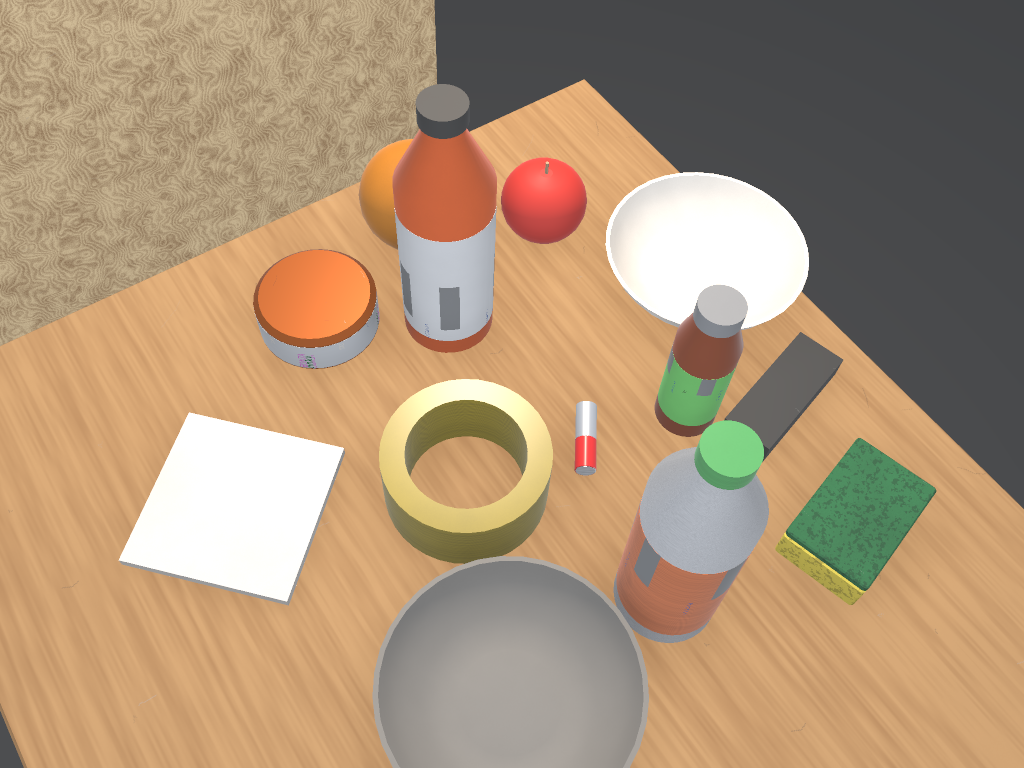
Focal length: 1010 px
(1) am i right that the tile at <235, 508> is further from camera than the spot at pixel <24, 322>
Solution: no
(2) Depth to the bottle at <445, 225>, please. I need it in cm.
Solution: Roughly 60.0cm.
(3) How far off is the spot at pixel <851, 497> from whoever took this picture? I need it in cm.
Solution: It's about 63.1cm away.
(4) Kindly provide the distance between the spot at pixel <73, 70> and the spot at pixel <427, 239>. I need it in cm.
Solution: My estimate is 47.0cm.
(5) What's the camera depth reading for the can at <317, 308>? I need it in cm.
Solution: 68.9cm from the camera.
(6) How far off is the can at <317, 308> from the spot at pixel <341, 131>? I need it in cm.
Solution: It comes to 50.4cm.
(7) Tell me which of the spot at pixel <587, 424> and the spot at pixel <341, 131> is more distant from the lens.
Solution: The spot at pixel <341, 131> is deeper.
